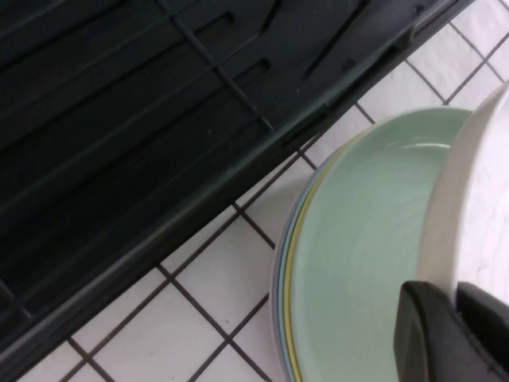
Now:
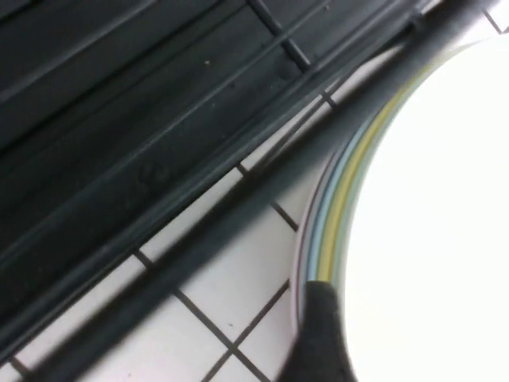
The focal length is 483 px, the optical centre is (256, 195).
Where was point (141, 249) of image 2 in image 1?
[161, 263]
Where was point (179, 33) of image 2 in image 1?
[189, 112]
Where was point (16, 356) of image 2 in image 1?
[73, 337]
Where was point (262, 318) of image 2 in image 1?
[250, 317]
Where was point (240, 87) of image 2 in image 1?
[233, 148]
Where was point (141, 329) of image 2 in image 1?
[160, 321]
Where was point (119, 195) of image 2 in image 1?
[146, 225]
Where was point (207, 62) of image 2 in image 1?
[209, 131]
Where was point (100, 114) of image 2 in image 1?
[134, 169]
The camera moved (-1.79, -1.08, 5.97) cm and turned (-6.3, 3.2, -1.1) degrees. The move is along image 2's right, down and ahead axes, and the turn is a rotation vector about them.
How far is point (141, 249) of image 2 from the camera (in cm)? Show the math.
Match in image 1: (161, 263)
Lens distortion: small
Without the rotation = (161, 263) rotated by (6.3, -3.2, 1.1) degrees = (133, 208)
Shift in y = 208 - 249 = -41 px
Pixels from centre = 208 - 195 = 13 px
Depth = (focal length · move down - pixels from centre · move ahead) / shift = (483 · (-1.08) - 13 · 5.97) / (-41) = (-521.64 - 77.61) / (-41) = -599.25 / (-41) = 14.6 cm
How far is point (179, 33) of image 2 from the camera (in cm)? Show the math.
Match in image 1: (189, 112)
Lens distortion: small
Without the rotation = (189, 112) rotated by (6.3, -3.2, 1.1) degrees = (161, 53)
Shift in y = 53 - 33 = 20 px
Pixels from centre = 53 - 195 = -142 px
Depth = (focal length · move down - pixels from centre · move ahead) / shift = (483 · (-1.08) - (-142) · 5.97) / 20 = (-521.64 - (-847.74)) / 20 = 326.1 / 20 = 16.3 cm
